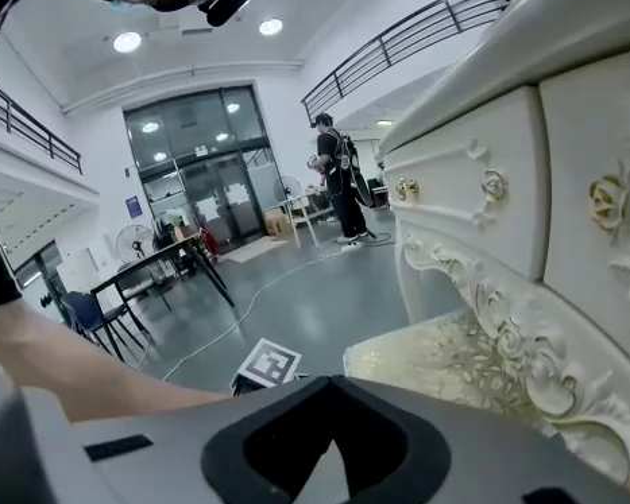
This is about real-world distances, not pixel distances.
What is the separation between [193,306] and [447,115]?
2.63m

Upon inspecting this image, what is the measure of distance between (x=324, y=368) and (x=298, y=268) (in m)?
1.45

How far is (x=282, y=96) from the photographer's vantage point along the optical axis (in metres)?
5.42

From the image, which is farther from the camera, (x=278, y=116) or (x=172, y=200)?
(x=278, y=116)

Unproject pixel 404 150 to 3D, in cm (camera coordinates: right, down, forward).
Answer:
(12.6, -15.2, 27.1)

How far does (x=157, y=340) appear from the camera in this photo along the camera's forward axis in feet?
5.30

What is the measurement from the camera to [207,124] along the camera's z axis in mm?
4740

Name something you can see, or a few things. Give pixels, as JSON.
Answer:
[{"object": "drawers", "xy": [542, 204]}]

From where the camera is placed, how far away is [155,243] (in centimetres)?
400.5

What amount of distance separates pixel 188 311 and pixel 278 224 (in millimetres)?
3446

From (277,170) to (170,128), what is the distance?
3.04 meters

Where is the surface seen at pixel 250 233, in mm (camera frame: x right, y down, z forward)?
(-1770, -515, 5538)

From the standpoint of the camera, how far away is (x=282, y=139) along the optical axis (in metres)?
5.58

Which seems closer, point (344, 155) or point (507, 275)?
point (507, 275)

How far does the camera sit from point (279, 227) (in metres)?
5.21

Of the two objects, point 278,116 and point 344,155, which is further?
point 278,116

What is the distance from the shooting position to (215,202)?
16.454 feet

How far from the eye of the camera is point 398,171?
1.021ft
